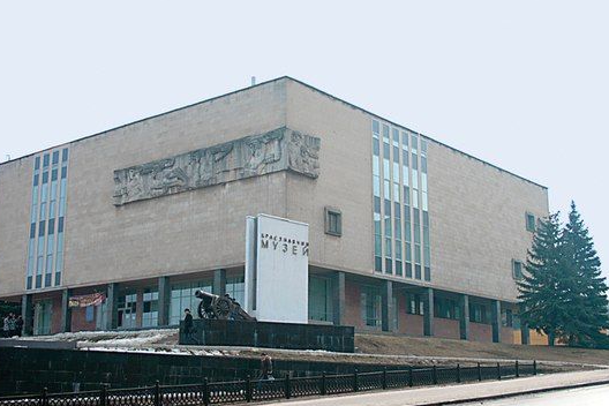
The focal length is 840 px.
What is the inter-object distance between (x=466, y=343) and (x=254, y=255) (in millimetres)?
20293

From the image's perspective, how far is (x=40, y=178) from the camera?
221 feet

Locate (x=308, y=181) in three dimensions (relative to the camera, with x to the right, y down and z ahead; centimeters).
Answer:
(25, -133, 5231)

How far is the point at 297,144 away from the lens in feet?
170

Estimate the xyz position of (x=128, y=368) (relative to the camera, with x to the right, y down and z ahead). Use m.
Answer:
(-5.23, 4.92, 25.04)

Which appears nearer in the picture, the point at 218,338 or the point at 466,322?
the point at 218,338

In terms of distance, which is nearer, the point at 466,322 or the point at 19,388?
the point at 19,388

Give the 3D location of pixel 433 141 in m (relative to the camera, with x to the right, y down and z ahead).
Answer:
(9.86, -4.73, 64.69)

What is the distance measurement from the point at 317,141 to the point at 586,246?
21487mm

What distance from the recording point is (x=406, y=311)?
212 ft

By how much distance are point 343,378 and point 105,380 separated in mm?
7423

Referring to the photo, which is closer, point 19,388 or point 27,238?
point 19,388

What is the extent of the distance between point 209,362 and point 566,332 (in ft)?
121

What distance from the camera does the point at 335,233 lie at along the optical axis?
53.3m

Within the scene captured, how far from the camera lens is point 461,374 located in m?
31.6

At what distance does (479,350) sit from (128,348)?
24.8 metres

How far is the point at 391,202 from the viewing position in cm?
5897

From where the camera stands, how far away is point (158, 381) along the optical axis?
24.5m

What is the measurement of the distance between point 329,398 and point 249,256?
14.2 m

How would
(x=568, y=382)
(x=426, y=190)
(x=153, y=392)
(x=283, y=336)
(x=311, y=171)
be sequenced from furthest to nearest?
(x=426, y=190) > (x=311, y=171) > (x=283, y=336) > (x=568, y=382) > (x=153, y=392)

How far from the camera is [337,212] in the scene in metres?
53.8

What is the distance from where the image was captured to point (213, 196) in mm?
54538

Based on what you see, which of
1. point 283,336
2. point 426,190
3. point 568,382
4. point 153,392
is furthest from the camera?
point 426,190
